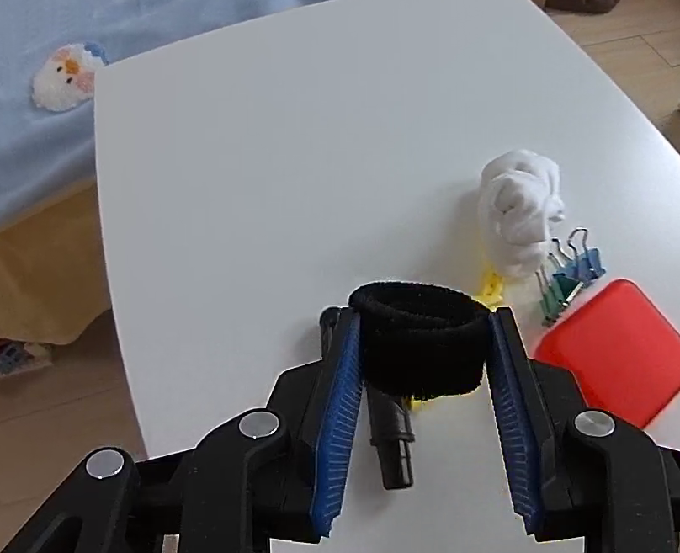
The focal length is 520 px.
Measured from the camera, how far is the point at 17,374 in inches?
28.75

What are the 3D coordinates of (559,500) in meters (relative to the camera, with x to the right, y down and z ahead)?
(0.030, 0.034, 0.066)

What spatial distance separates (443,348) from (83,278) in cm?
50.8

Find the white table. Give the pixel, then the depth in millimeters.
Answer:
(295,152), 286 millimeters

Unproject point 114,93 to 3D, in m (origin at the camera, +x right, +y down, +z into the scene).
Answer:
(-0.161, -0.118, 0.319)

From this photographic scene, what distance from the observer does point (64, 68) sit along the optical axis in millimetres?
414

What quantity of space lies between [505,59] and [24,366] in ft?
2.64

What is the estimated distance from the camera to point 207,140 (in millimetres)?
294

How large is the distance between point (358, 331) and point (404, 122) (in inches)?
8.15

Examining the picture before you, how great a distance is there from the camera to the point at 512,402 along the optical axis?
87 millimetres

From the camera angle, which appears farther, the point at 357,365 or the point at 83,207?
the point at 83,207

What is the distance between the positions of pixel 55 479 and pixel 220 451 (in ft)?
2.53

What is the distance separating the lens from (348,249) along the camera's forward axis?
0.840ft

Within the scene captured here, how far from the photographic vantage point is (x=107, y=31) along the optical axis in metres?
0.43

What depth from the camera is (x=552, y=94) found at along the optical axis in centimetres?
30.1

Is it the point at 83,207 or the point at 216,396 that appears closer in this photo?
the point at 216,396

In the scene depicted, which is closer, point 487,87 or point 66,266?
point 487,87

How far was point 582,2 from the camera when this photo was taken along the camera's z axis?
106.5cm

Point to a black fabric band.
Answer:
(419, 337)
